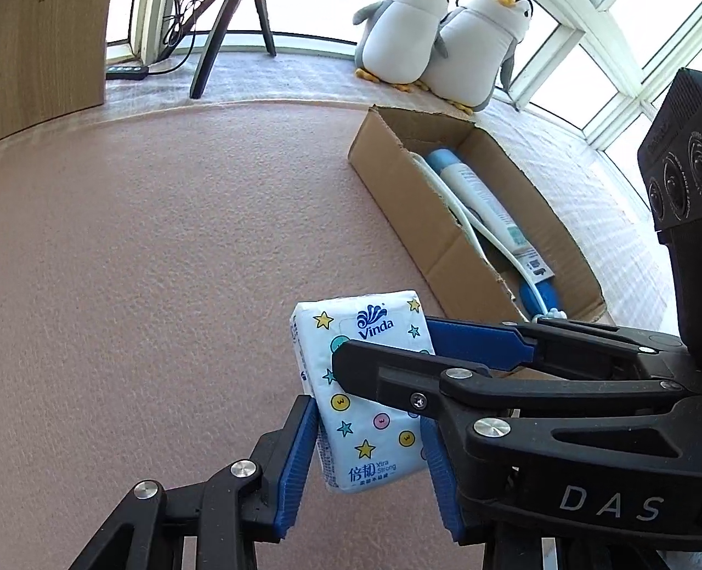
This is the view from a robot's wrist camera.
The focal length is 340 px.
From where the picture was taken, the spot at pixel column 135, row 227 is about 8.2 inches away.
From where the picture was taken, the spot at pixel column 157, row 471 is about 5.4 inches away.
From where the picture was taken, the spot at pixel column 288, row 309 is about 8.6 inches away.
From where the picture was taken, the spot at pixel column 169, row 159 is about 9.9 inches away.
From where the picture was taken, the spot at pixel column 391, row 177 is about 10.9 inches away.
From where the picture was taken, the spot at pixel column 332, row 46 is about 19.2 inches away.
